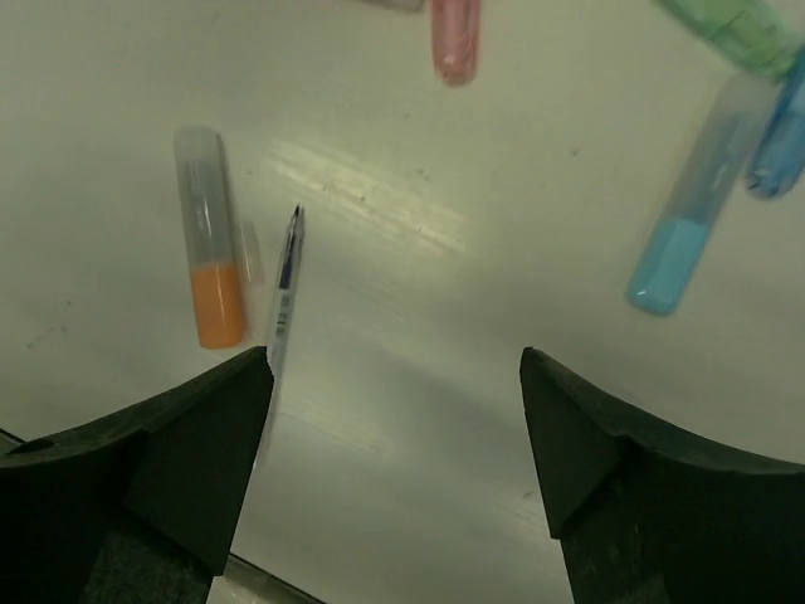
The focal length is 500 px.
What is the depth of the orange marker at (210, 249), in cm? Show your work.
Actual span ≈ 12.2 cm
Edge pixels: (194, 126), (224, 348)
Apparent span = √((224 - 194)² + (348 - 126)²) = 224 px
Distance = focal length × actual span / apparent span = 500 × 12.2 / 224 = 27.2 cm
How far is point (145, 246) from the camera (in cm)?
27.7
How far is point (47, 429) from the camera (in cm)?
29.0
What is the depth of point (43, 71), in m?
0.278
